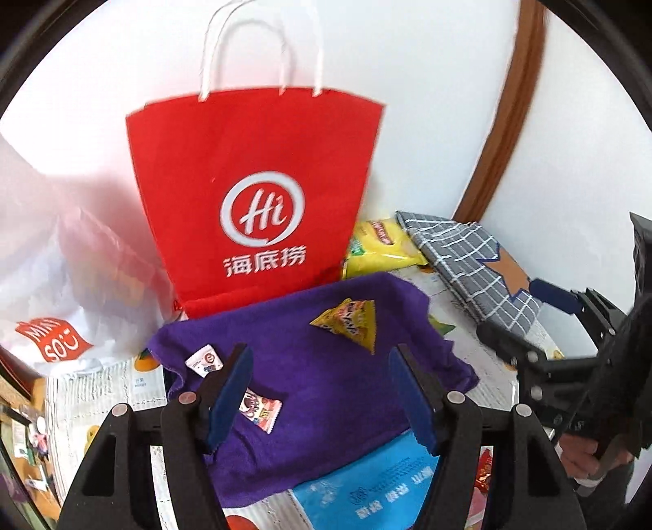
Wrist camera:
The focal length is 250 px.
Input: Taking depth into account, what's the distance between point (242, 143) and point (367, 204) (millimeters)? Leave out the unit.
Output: 315
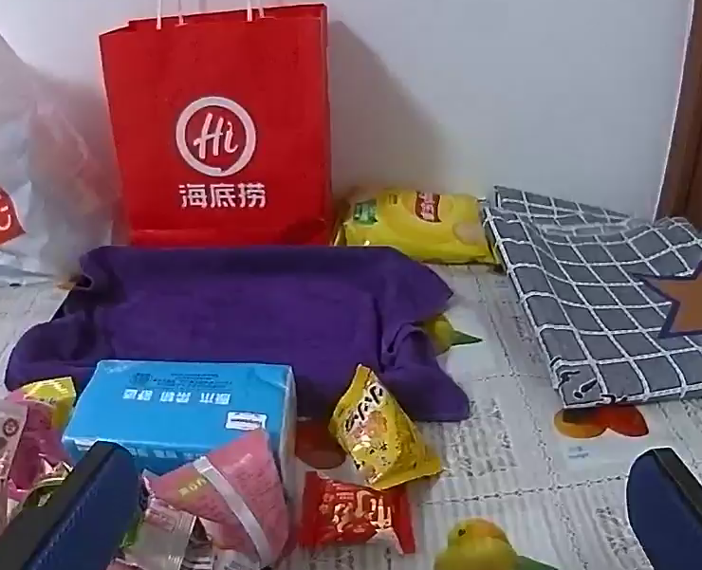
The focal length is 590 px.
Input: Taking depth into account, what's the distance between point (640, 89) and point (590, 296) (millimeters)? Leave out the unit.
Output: 300
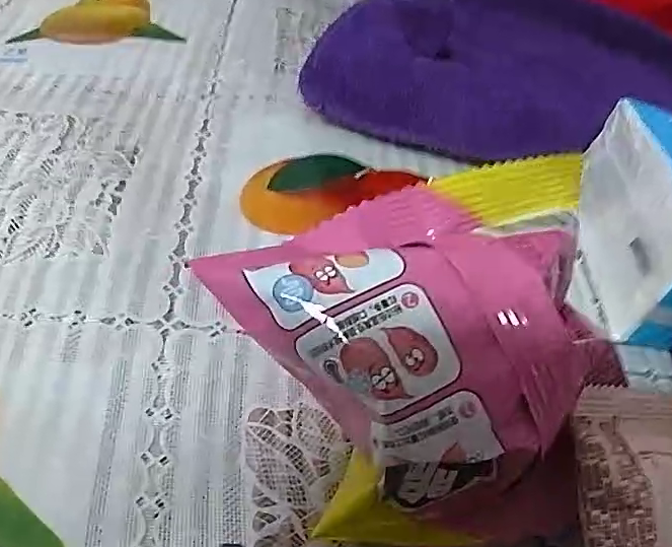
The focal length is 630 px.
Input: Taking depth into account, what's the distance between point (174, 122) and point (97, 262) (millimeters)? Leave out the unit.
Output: 77
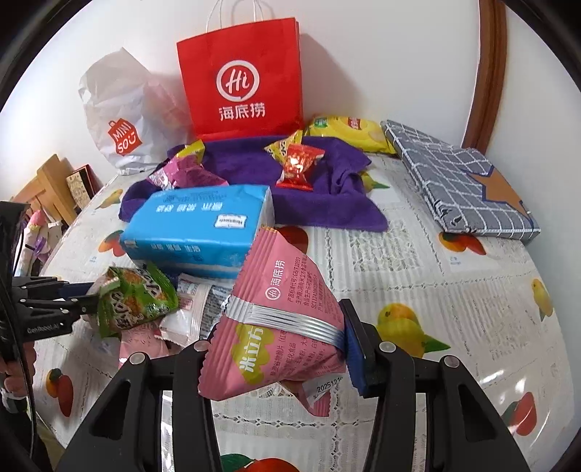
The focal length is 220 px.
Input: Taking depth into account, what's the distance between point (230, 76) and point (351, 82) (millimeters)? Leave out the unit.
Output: 262
